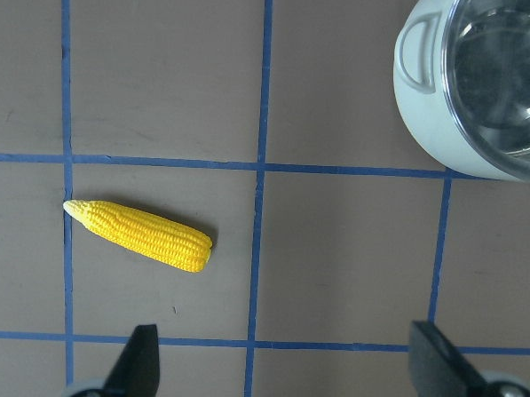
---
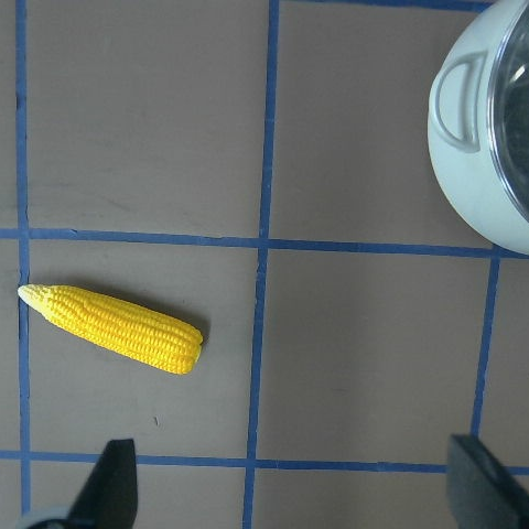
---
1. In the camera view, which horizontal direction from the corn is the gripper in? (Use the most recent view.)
right
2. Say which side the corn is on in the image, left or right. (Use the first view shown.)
left
